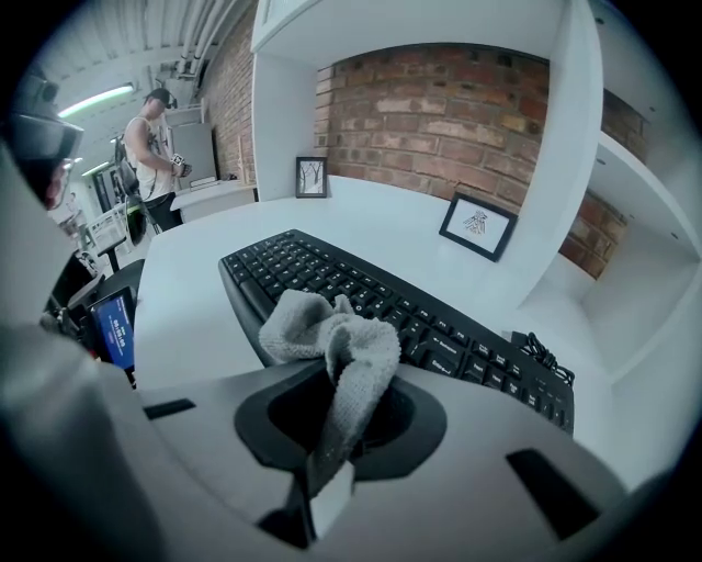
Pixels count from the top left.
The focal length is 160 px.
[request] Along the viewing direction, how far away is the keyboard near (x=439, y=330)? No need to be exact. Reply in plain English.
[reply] Roughly 0.14 m.
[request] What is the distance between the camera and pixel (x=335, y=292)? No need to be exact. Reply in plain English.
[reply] Somewhere near 0.17 m.
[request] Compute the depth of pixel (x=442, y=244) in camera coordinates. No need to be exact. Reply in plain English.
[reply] 0.34 m from the camera.
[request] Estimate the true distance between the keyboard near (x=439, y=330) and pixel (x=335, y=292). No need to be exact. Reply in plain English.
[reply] The distance is about 0.11 m.
